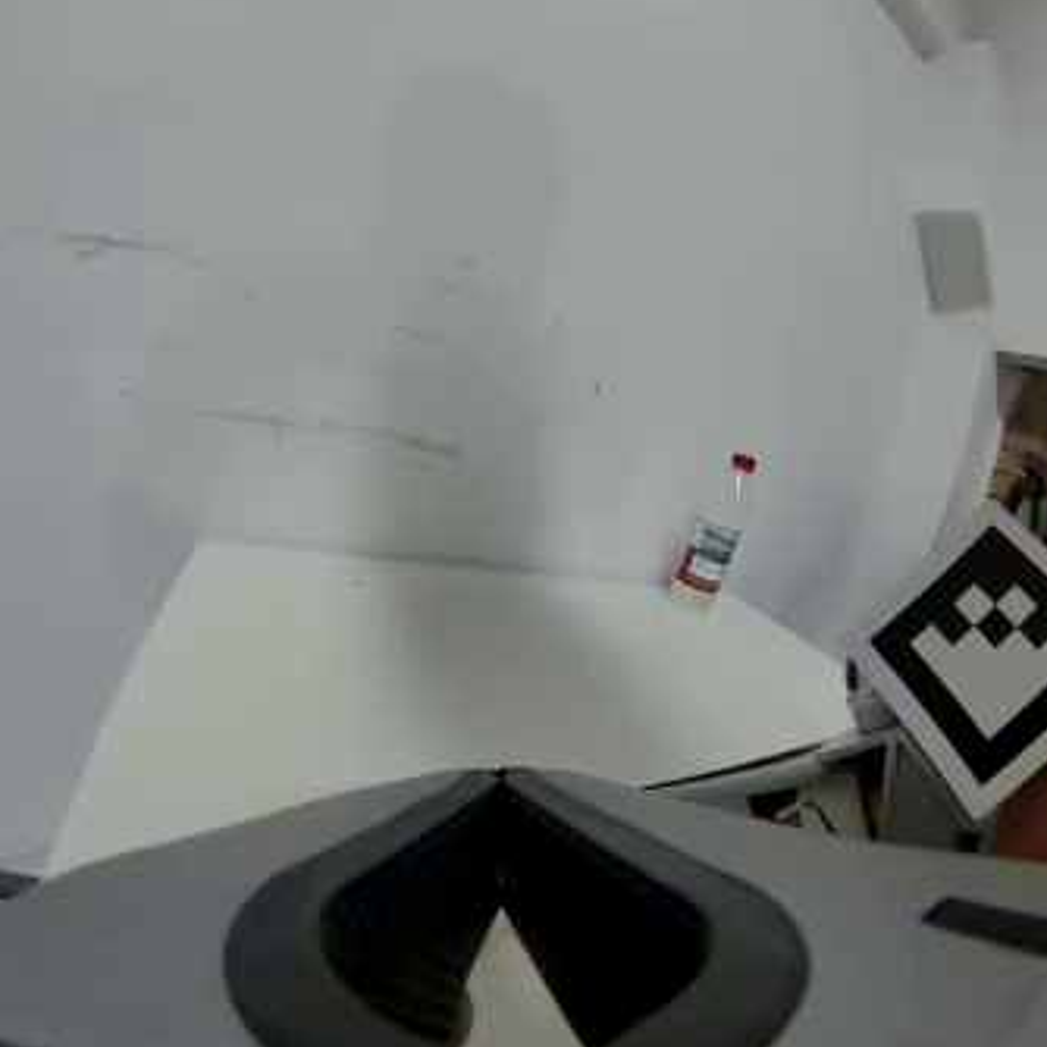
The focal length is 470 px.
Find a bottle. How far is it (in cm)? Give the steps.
Location: (716, 540)
Endpoints: (686, 605), (751, 455)
Size in pixels = √((751 − 686)² + (605 − 455)²) = 163 px
Real size ≈ 22.6 cm
Depth = focal length × real size / size in pixels = 470 × 22.6 / 163 = 65.2 cm
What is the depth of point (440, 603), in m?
0.489
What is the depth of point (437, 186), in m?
0.451
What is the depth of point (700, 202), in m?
0.560
